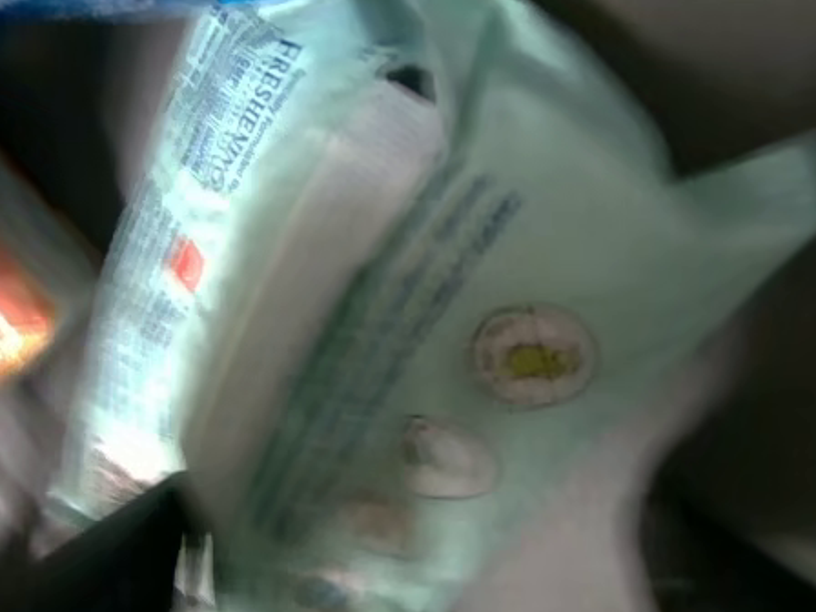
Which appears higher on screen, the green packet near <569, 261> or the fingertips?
the green packet near <569, 261>
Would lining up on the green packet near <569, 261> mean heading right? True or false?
true
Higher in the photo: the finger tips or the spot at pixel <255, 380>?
the spot at pixel <255, 380>
